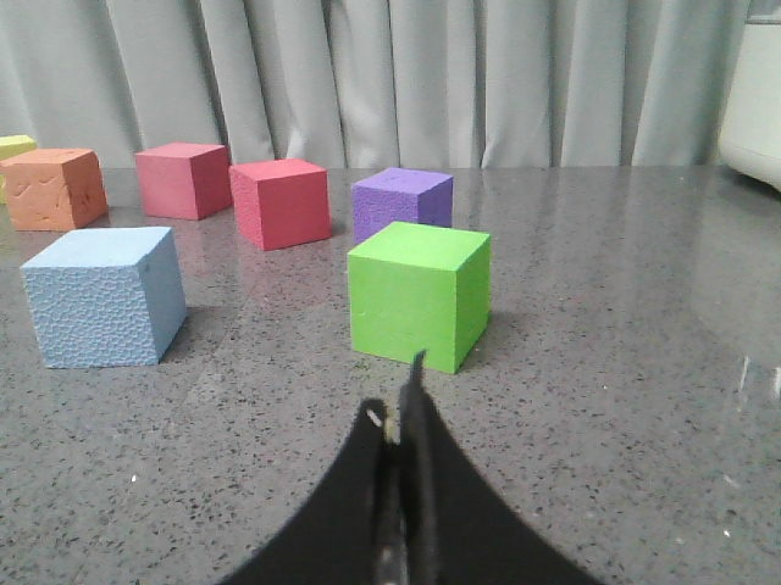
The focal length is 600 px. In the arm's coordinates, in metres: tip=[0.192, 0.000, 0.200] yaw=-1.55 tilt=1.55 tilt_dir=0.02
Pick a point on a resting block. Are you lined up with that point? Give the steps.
Resting block: pixel (104, 287)
Spot straight below the gripper: below the picture
Gap right in the picture ≈ -0.153 m
Gap up in the picture ≈ 0.192 m
Picture right, in the arm's axes = (cos(yaw), sin(yaw)) = (cos(-1.55), sin(-1.55)) = (0.021, -1.000)
Picture up, in the arm's axes = (-sin(yaw), cos(yaw)) = (1.000, 0.021)
Move = gap right × picture right + gap up × picture up = -0.153 × (0.021, -1.000) + 0.192 × (1.000, 0.021) = (0.189, 0.157) m
Goal = tip + move = (0.192, 0.000) + (0.189, 0.157) = (0.381, 0.157) m
Length of the move = √(0.189² + 0.157²) = 0.246 m
Lined up (within 0.02 m)? 0.246 ≥ 0.02, so no
